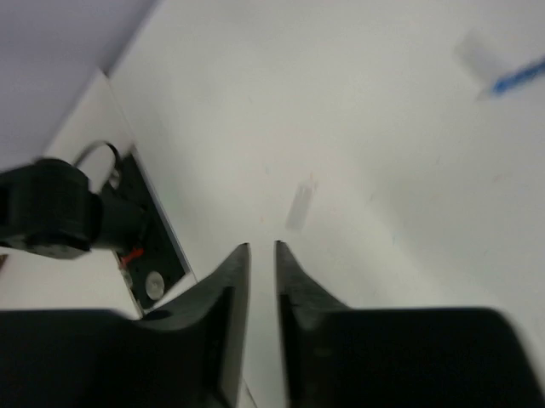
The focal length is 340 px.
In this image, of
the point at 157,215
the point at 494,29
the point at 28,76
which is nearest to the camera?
the point at 494,29

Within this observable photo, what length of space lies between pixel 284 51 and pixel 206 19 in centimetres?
14.3

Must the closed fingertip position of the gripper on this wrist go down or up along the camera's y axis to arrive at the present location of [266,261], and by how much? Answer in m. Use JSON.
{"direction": "down", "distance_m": 0.030}

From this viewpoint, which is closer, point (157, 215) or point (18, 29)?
point (157, 215)

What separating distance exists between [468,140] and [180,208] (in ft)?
0.95

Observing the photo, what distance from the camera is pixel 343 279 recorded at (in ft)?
0.86

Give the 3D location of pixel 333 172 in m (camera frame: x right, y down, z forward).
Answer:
(0.049, -0.028, 0.280)

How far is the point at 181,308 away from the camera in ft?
0.26

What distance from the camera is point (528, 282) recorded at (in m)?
0.20

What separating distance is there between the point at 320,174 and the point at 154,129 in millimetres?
255

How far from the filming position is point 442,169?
0.764ft

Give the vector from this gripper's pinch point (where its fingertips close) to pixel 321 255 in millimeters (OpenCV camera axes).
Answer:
(44, 21, 126)

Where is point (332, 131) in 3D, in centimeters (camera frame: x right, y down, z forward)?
(5.0, -6.4, 28.7)

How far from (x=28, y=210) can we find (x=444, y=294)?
328mm

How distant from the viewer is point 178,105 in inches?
16.32

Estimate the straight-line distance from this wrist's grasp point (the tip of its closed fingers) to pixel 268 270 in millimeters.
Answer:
157

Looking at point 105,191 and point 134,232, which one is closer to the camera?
point 134,232

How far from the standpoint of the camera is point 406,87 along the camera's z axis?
0.26m

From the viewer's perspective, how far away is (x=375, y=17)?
0.918ft

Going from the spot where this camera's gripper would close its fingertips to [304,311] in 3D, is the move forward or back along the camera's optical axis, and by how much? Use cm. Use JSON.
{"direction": "back", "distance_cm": 7.4}

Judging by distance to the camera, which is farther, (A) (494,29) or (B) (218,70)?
(B) (218,70)

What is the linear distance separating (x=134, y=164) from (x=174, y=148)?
0.234 feet

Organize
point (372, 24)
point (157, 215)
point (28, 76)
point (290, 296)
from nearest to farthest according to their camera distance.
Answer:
point (290, 296)
point (372, 24)
point (157, 215)
point (28, 76)

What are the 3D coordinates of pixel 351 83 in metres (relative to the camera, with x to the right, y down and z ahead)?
(0.065, -0.104, 0.283)

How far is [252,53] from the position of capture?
1.166 feet

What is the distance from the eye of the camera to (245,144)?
340 mm

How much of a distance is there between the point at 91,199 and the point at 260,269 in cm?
17.5
